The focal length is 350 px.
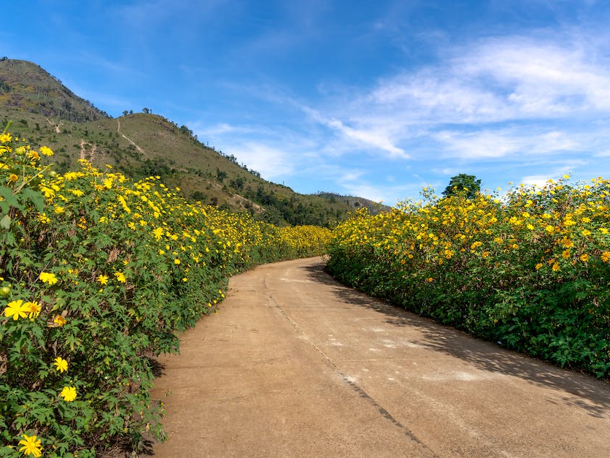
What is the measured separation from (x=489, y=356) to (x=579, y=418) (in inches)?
68.5

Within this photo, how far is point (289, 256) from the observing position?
25.8 m

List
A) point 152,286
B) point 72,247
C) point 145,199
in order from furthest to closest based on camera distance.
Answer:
point 145,199 > point 152,286 > point 72,247

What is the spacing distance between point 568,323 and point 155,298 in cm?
544

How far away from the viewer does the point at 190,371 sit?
4.27m

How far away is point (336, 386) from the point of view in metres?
3.89

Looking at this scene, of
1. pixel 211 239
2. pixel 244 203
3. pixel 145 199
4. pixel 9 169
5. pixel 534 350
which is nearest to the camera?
pixel 9 169

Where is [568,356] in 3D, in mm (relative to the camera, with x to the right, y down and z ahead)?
(3583, 1727, 4685)

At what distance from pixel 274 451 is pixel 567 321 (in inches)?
175

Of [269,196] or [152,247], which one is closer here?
[152,247]

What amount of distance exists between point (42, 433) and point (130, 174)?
214ft

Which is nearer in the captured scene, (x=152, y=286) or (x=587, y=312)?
(x=152, y=286)

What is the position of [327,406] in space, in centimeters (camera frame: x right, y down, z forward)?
(22, 177, 344)

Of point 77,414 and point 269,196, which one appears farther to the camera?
point 269,196

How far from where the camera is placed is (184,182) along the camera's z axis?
63979 millimetres

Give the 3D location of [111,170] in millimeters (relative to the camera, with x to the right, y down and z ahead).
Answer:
(-3066, -922, 5467)

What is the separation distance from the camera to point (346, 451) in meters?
2.76

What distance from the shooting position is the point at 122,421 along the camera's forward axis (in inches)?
95.9

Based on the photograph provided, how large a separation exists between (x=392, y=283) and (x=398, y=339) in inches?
136

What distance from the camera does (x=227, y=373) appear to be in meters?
4.21

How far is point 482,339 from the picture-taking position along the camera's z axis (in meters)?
6.00

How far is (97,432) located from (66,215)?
1.70 m

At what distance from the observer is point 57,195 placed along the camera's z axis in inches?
112
